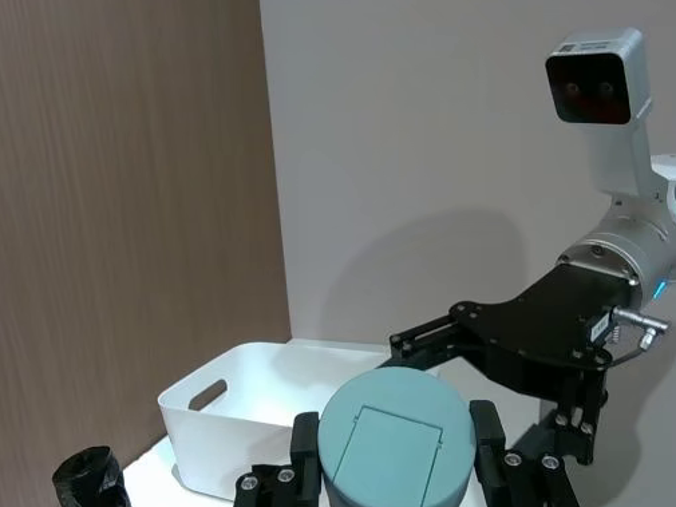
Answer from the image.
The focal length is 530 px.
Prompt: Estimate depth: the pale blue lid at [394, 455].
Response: About 16.0 cm.

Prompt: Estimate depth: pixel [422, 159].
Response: About 89.2 cm.

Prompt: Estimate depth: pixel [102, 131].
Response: About 64.2 cm.

